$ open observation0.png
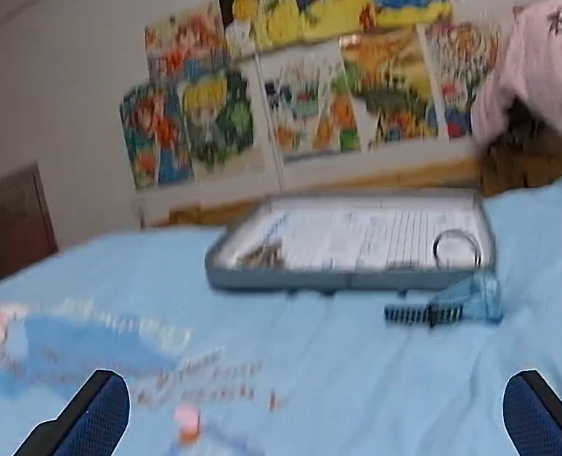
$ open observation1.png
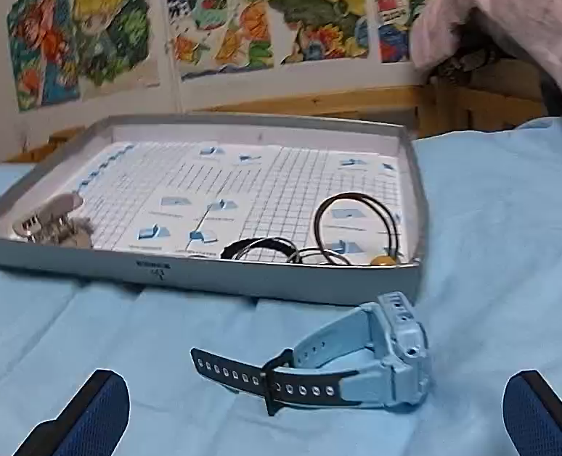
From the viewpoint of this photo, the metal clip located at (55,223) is 0.3 m away.
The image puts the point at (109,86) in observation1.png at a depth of 1.2 m.
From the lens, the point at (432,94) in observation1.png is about 1.1 m away.
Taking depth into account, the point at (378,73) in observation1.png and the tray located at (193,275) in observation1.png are 1.0 m apart.
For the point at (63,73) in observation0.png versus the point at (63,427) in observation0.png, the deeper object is the point at (63,73) in observation0.png.
